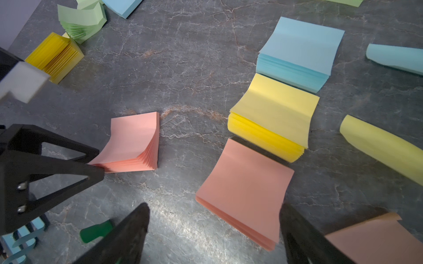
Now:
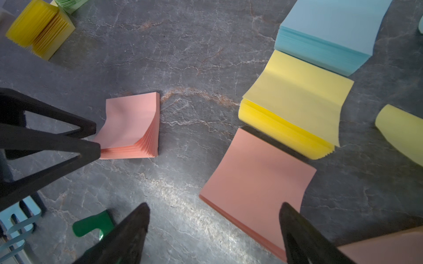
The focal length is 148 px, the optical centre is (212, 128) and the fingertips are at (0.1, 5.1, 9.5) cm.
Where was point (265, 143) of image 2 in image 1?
[251, 151]
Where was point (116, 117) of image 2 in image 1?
[120, 134]
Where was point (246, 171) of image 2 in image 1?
[236, 175]
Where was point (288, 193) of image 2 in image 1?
[273, 193]
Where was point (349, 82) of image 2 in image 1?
[316, 97]
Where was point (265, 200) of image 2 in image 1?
[252, 199]
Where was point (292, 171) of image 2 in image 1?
[275, 174]
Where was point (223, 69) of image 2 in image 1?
[214, 89]
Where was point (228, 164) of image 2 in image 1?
[221, 171]
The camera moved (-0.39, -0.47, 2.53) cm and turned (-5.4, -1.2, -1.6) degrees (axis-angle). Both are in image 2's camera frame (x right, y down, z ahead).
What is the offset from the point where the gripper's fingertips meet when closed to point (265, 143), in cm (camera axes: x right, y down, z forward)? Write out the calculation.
In image 1: (251, 151)
Lens distortion: small
Without the rotation = (251, 151) rotated by (5.4, 1.2, 1.6) degrees = (253, 138)
Parallax in x = 253 − 265 = -12 px
Pixels from centre = 253 − 212 = 41 px
Depth = (focal length × move right − pixels from centre × move ahead) / parallax = (148 × (-0.39) − 41 × 2.53) / (-12) = (-57.72 − 103.73) / (-12) = -161.45 / (-12) = 13.5 cm
Right of the camera = (x − centre x) × depth / focal length = (265 − 212) × 13.5 / 148 = 4.8 cm
Down from the camera = (y − centre y) × depth / focal length = (143 − 128) × 13.5 / 148 = 1.4 cm
From the fingertips = (right, down, depth) − fingertips = (4.8, 1.4, 13.5) − (0.1, 5.1, 9.5) = (4.7, -3.7, 4.0) cm
Would closing now pinch that exact spot? no
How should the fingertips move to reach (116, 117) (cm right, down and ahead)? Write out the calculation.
In image 1: (120, 134)
Lens distortion: small
Without the rotation = (120, 134) rotated by (5.4, 1.2, 1.6) degrees = (124, 118)
Parallax in x = 124 − 116 = 8 px, too small to triangulate
Depth by eye ≈ 19.9 cm
Right of the camera ≈ -12.9 cm
Down from the camera ≈ -1.3 cm
From the fingertips = (right, down, depth) − fingertips = (-12.9, -1.3, 19.9) − (0.1, 5.1, 9.5) = (-13.0, -6.4, 10.4) cm
Would closing now pinch that exact spot? no
